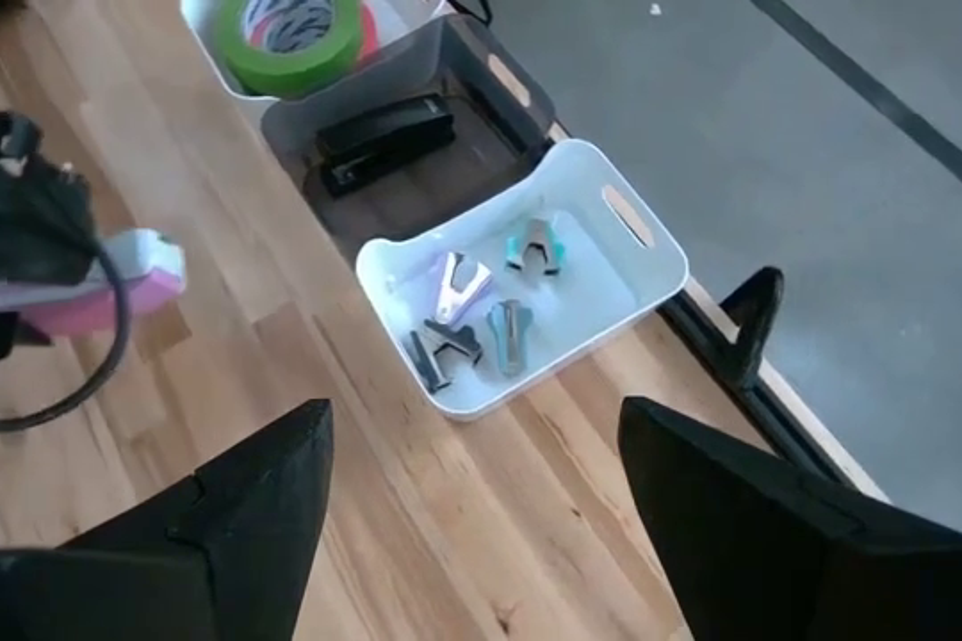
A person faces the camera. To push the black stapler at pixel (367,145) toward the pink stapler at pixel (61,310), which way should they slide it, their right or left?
right

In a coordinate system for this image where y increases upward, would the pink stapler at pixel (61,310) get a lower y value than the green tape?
yes

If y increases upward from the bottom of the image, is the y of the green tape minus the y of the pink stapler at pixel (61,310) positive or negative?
positive

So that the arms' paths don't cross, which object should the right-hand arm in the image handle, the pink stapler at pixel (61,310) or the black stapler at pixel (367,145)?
the black stapler

